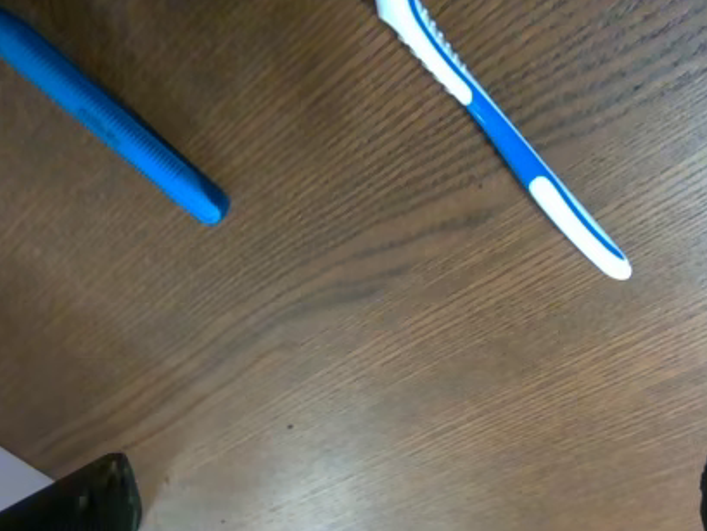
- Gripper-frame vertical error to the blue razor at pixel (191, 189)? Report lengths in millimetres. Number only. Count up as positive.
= 21
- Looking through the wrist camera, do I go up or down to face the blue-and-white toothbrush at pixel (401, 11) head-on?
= up
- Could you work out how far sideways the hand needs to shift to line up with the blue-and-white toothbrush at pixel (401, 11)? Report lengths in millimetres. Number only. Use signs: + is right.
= -2
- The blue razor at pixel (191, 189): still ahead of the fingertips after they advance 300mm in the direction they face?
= No.
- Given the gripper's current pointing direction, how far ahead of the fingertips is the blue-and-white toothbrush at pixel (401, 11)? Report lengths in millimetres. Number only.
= 97
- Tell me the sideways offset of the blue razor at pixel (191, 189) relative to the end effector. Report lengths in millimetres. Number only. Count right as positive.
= -73
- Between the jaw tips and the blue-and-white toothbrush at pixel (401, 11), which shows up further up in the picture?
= The blue-and-white toothbrush at pixel (401, 11).
